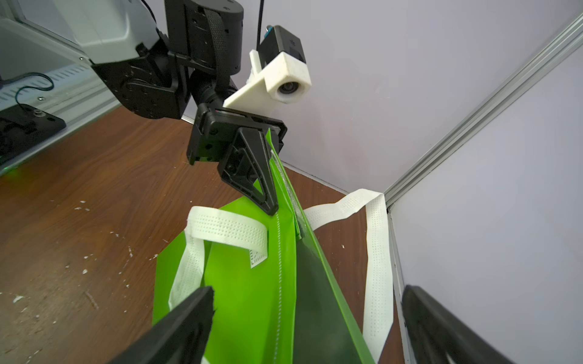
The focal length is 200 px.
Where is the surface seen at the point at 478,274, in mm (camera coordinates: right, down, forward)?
(315, 150, 357)

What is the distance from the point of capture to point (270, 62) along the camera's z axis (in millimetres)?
162

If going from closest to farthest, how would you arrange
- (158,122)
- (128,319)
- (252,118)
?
(252,118)
(128,319)
(158,122)

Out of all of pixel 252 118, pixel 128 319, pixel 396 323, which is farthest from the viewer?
pixel 396 323

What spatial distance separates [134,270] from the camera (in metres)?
0.306

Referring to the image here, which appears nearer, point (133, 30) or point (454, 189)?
point (133, 30)

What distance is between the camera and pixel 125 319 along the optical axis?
0.270 metres

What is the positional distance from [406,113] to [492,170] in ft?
0.658

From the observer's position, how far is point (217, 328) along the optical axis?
0.173m

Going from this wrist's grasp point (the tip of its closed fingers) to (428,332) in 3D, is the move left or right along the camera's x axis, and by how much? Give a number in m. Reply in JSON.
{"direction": "right", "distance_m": 0.045}

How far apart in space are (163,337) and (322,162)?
0.565 metres

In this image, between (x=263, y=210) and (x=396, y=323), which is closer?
(x=263, y=210)

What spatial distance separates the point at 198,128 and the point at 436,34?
18.11 inches

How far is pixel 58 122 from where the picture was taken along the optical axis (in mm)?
377

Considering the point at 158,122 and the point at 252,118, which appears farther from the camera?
the point at 158,122

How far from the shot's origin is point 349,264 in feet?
1.579

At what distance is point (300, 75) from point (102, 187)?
40.3 cm

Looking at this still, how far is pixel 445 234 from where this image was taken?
439mm

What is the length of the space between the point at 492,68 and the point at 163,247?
69.8 centimetres

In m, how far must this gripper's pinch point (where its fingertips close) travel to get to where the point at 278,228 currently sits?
0.078

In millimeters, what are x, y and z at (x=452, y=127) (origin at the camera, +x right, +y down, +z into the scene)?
(381, -127, 502)

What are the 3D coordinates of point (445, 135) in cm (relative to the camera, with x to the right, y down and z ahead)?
(37.3, -11.2, 51.6)

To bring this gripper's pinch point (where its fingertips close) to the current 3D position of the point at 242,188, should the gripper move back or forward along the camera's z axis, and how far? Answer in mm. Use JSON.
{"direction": "forward", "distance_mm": 112}

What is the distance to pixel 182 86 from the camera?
0.222 metres

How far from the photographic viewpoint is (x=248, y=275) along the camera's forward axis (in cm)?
17.4

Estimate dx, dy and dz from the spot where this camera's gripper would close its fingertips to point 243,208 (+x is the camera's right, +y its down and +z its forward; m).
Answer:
(-0.056, -0.025, 0.117)

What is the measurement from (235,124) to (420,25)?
0.410 m
